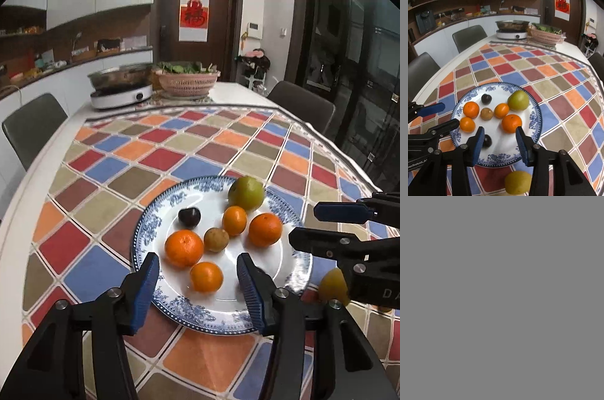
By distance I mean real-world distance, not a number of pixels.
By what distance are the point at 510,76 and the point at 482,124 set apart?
18.2cm

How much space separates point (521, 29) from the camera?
1.743ft

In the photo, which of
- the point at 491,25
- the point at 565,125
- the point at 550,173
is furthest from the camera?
the point at 491,25

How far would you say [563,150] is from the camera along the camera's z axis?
0.062 m

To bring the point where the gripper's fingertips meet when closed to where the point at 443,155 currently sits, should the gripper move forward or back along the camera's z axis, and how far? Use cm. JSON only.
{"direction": "back", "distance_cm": 7.2}

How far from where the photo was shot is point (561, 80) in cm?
29.6

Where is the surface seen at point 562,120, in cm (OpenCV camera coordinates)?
(14.4, 5.4, 20.1)

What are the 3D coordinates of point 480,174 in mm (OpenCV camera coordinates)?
(-48, 151, 133)

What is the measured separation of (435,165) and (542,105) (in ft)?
0.802

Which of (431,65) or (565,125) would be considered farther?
(431,65)

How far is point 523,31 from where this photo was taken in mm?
547

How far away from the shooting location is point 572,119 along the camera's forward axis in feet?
0.654

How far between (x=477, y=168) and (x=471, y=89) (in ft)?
0.684

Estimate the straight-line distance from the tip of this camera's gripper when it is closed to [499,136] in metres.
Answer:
0.068

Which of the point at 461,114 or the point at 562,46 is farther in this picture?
the point at 562,46

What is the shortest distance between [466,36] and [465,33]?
0.038m

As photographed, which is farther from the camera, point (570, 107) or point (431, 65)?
point (431, 65)

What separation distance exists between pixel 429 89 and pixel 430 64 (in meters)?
0.470

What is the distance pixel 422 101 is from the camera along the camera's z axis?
260 mm

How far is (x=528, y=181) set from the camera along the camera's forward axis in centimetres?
9.5

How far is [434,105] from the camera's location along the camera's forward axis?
132 millimetres

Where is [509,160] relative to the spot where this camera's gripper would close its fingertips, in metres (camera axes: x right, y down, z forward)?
(0.015, 0.069, 0.016)

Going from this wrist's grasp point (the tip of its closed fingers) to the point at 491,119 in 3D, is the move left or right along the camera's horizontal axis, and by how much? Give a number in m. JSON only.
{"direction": "left", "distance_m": 0.025}

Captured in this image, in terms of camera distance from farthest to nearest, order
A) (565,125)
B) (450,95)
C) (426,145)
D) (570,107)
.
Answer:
(450,95), (570,107), (565,125), (426,145)

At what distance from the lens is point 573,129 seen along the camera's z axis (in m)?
0.182

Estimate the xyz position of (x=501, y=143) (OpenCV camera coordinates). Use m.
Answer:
(-0.009, 0.093, 0.173)

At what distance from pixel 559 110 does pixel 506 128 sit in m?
0.154
